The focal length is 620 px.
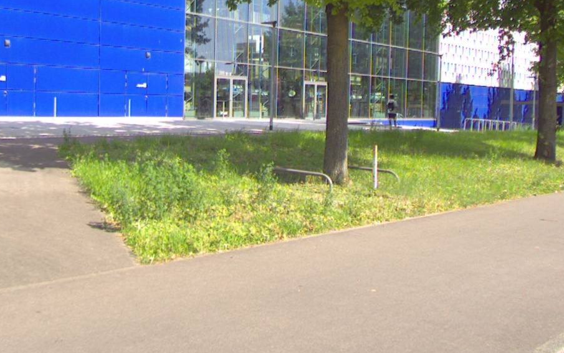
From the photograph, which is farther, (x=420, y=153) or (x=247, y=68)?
(x=247, y=68)

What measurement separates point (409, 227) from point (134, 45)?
72.1 ft

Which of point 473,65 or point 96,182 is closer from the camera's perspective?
point 96,182

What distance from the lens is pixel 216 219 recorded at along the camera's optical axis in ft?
23.9

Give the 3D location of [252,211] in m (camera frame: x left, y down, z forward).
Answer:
(0.38, 0.40, 7.58)

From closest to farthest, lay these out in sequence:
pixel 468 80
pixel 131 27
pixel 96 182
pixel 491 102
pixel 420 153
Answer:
1. pixel 96 182
2. pixel 420 153
3. pixel 131 27
4. pixel 468 80
5. pixel 491 102

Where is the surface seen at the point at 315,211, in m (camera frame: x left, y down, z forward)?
(-0.42, 0.45, 8.65)

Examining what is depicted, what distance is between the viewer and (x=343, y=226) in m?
7.96

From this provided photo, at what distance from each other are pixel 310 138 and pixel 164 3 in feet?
49.2

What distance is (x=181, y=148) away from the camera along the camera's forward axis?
43.7 feet

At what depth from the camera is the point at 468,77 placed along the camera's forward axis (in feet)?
188

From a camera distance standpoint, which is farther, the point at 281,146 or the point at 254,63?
the point at 254,63

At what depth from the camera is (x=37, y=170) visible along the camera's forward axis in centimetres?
953

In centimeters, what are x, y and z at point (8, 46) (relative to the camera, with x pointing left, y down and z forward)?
(1062, -485, 2247)

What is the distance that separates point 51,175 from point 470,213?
6289mm

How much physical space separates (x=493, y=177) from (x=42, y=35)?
1771 cm

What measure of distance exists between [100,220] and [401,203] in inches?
188

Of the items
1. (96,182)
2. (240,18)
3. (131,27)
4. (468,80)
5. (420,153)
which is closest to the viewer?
(96,182)

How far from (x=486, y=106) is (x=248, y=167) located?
171 feet

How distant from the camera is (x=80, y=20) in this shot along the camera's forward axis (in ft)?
82.2

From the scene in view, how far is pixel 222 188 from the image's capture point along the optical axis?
858cm

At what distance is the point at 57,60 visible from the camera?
79.9ft

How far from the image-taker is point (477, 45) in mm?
58532
